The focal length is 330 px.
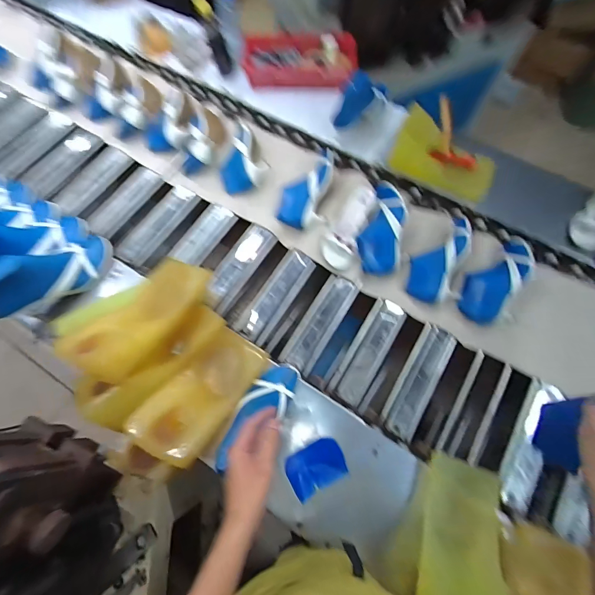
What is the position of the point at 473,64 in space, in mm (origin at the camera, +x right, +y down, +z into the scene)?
(708, -938, 1320)

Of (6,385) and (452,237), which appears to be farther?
(6,385)

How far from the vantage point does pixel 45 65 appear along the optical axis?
39.39 inches

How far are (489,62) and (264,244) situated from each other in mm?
1213

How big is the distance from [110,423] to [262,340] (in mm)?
345

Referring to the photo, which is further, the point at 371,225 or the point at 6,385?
the point at 6,385

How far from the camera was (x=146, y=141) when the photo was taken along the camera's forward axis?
0.948m

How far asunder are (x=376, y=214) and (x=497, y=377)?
0.457 meters

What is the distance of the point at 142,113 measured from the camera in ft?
3.101

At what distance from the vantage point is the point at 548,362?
0.732 meters

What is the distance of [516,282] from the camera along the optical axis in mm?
714

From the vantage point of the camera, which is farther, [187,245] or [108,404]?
[187,245]

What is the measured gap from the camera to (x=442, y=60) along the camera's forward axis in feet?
3.584

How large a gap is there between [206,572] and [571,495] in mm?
619

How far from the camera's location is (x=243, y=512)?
1.342 feet

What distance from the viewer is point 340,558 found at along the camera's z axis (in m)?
0.517

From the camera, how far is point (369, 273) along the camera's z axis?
0.810m

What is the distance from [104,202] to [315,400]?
0.783 meters

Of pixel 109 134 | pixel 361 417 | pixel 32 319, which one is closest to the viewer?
pixel 361 417

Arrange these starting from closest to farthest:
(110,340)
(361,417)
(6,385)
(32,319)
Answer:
1. (110,340)
2. (361,417)
3. (32,319)
4. (6,385)

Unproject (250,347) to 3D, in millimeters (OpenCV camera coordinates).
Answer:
(-102, 110, 717)

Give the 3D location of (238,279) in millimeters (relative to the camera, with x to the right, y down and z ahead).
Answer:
(-149, -46, 835)

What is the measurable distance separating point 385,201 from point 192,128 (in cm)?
57.6
